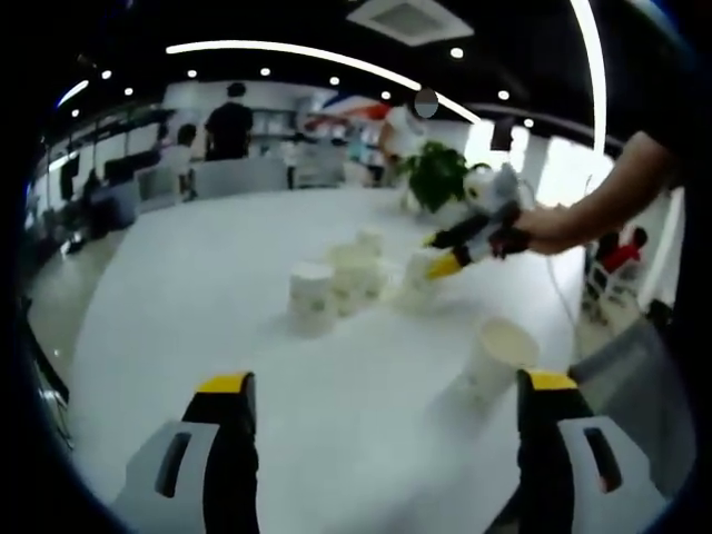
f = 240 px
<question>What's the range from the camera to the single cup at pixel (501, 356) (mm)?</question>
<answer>The camera is 188 mm from the single cup at pixel (501, 356).</answer>
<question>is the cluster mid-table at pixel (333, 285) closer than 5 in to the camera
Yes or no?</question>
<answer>No.</answer>
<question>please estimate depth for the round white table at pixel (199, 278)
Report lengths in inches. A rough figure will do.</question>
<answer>The round white table at pixel (199, 278) sits about 13 in away.</answer>
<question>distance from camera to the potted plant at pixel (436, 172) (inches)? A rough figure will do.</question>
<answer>I'd say 28 in.</answer>
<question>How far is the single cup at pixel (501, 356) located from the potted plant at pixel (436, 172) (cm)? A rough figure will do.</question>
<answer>Somewhere around 67 cm.</answer>
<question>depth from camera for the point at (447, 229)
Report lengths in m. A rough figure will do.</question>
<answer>About 0.38 m.</answer>
